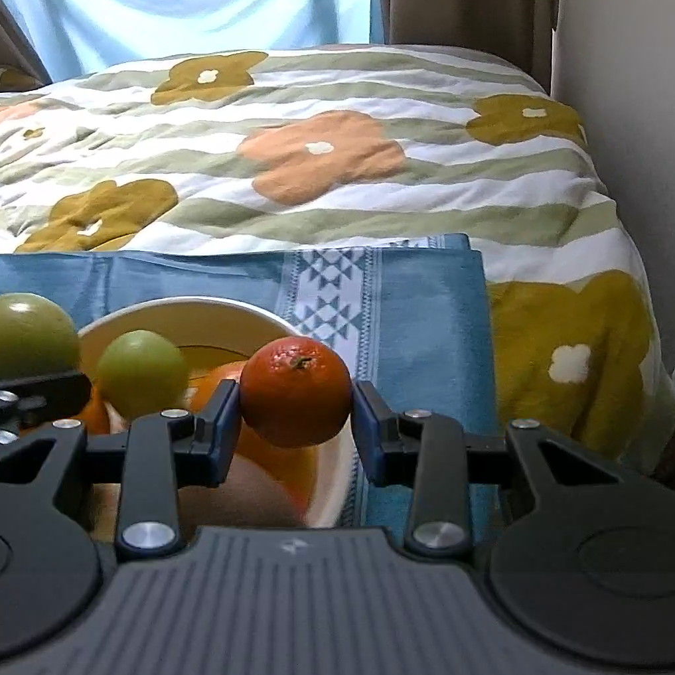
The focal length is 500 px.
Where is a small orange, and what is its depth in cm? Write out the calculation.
Position in the image: (294, 383)
Edges: (240, 395), (351, 389)
Apparent span = √((351 - 240)² + (395 - 389)²) = 111 px
Physical span ≈ 3.0 cm
Distance from the camera = focal length × physical span / apparent span = 500 × 3.0 / 111 = 13.5 cm
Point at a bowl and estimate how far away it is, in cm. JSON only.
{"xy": [213, 332], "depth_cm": 30.7}
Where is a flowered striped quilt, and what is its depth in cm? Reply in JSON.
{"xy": [331, 147], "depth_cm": 84.1}
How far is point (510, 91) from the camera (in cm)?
95.8
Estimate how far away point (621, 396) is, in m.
0.45
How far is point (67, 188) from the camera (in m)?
0.89
